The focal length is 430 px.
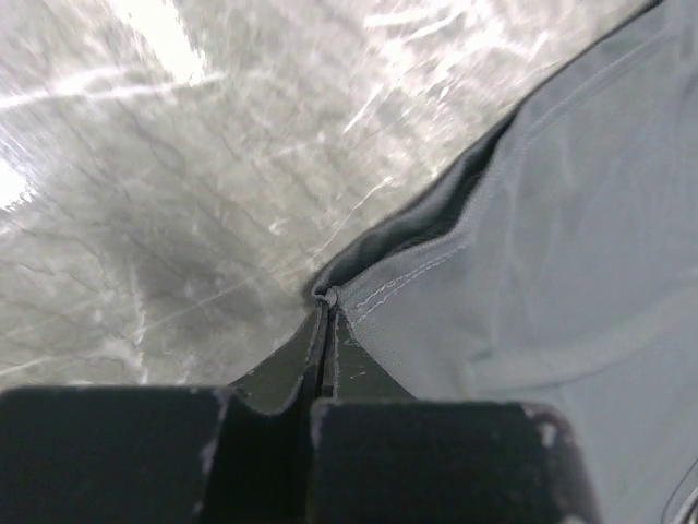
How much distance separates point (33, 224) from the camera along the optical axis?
111mm

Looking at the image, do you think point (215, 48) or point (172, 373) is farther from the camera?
point (172, 373)

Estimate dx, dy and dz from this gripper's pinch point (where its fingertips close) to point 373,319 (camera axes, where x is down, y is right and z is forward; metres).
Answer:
(0.005, 0.017, 0.028)

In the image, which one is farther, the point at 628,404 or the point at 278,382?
the point at 628,404

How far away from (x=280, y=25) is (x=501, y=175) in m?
0.11

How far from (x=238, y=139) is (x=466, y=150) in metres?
0.09

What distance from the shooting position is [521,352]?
0.23 metres

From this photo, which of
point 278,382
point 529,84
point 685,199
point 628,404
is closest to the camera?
point 278,382

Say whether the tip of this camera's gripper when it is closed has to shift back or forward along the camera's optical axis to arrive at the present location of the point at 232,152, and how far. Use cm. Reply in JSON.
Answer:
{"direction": "back", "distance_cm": 2.0}

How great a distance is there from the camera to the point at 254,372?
88mm

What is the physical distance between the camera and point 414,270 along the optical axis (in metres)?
0.18

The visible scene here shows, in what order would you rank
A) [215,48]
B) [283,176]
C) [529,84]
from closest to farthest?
[215,48]
[283,176]
[529,84]

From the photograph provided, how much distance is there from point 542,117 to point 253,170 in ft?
0.42

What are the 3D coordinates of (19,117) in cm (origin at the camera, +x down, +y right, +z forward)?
(-3.6, -8.0, 10.3)

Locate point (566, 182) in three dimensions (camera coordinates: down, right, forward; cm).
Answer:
(-4.0, 10.6, 20.6)

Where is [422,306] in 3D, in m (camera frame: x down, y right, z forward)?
(0.018, 0.033, 0.187)

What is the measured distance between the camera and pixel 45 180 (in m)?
0.11

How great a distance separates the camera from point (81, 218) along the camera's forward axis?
0.381ft

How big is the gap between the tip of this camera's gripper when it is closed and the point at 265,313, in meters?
0.02

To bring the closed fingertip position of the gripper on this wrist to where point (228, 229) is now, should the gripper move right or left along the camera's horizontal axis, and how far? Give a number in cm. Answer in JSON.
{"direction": "left", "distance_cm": 3.2}

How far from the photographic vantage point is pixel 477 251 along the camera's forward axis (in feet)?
0.63

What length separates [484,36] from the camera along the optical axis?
15.8 cm

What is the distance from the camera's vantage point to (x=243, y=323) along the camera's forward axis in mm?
150

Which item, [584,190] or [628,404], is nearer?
[584,190]

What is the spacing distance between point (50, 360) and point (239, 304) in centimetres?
5.7

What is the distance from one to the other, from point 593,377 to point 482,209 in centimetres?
17.1

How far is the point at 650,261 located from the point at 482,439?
0.30 m
